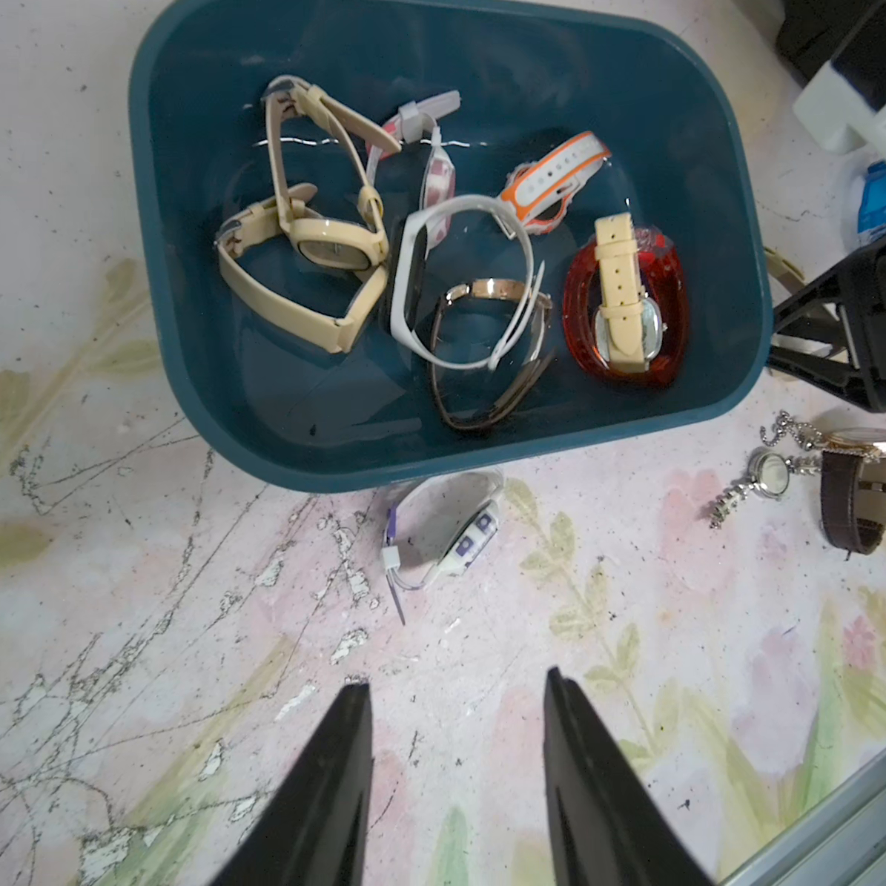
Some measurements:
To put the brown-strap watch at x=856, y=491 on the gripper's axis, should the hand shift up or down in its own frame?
down
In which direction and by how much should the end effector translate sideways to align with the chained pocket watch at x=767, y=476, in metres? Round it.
0.18m right
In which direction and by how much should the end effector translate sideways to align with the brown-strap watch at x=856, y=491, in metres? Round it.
0.23m right
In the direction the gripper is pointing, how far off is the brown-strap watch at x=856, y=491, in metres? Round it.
0.18m
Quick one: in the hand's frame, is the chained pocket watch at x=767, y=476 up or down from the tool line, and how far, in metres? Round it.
0.07m down
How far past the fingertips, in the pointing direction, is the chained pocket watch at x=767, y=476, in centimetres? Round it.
19cm
